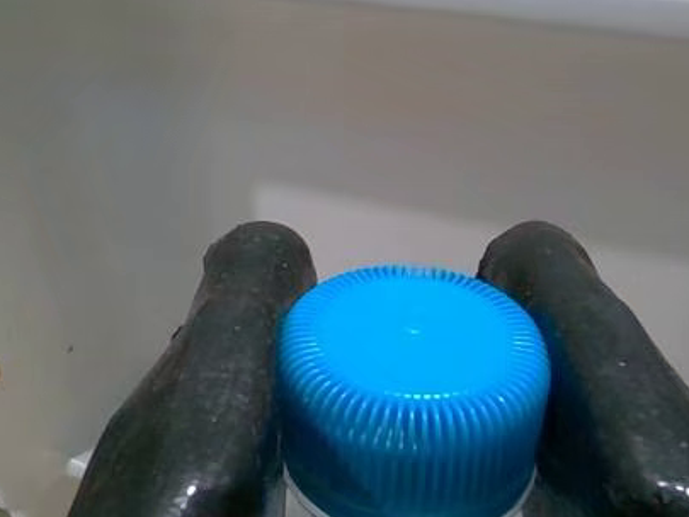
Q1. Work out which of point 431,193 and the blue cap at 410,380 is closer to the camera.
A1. Closer: the blue cap at 410,380

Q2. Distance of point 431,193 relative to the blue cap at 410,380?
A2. About 14.6 centimeters, straight-line.

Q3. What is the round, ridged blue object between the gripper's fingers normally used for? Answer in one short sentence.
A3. It is a cap used to close a bottle or similar container.

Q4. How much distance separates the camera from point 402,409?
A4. 6.3 centimeters or so.

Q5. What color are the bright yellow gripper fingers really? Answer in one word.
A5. Black

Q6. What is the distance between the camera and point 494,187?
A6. Point 494,187 sits about 19.8 centimeters away.

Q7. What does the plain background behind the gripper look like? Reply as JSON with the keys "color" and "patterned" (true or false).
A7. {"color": "greyish beige", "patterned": false}

